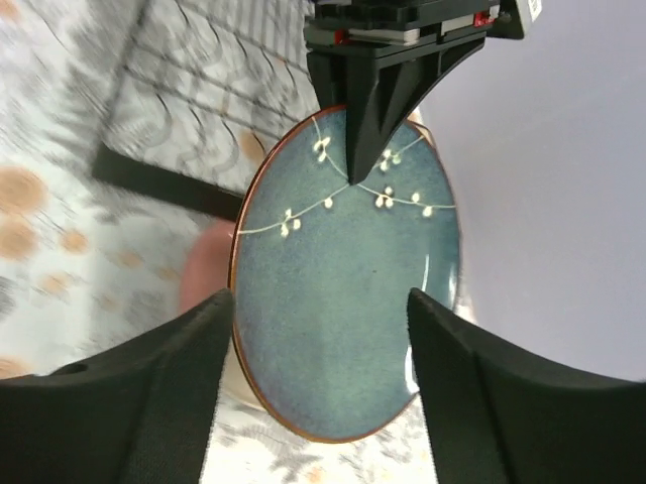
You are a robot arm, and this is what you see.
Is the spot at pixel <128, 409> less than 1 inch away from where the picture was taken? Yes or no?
No
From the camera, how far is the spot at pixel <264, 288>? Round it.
About 8 inches
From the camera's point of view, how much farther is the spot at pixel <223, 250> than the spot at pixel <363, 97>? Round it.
About 7 inches
